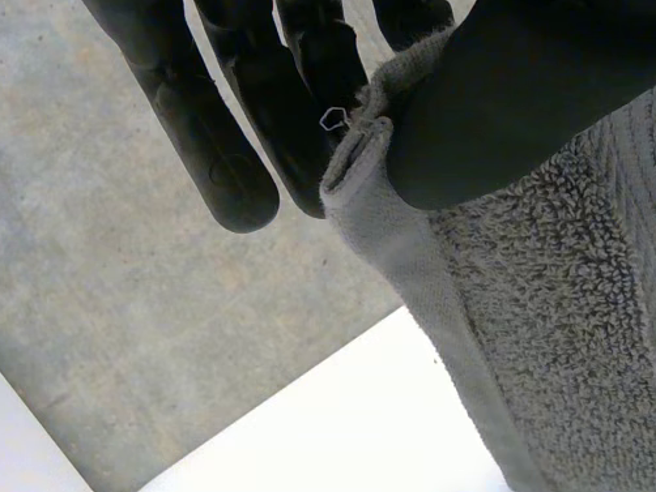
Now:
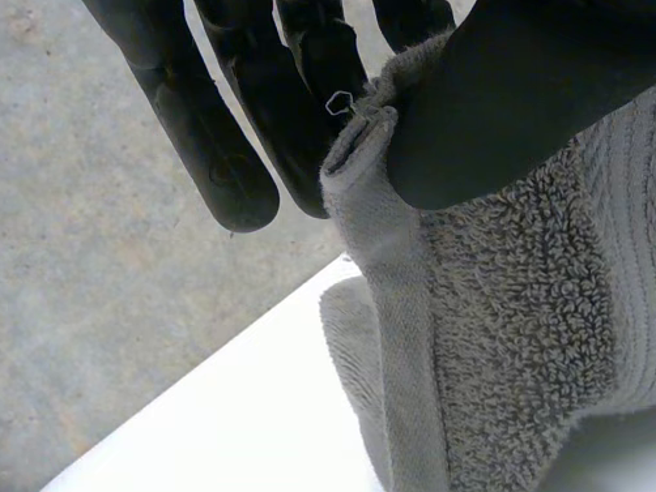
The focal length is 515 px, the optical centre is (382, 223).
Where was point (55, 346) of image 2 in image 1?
[156, 357]
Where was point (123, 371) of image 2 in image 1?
[214, 387]
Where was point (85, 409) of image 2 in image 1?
[178, 420]
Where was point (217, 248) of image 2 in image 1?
[309, 273]
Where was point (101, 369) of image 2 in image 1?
[194, 384]
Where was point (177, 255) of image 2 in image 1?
[271, 277]
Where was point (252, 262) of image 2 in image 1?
[342, 289]
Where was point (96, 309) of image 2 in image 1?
[194, 325]
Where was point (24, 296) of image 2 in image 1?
[132, 308]
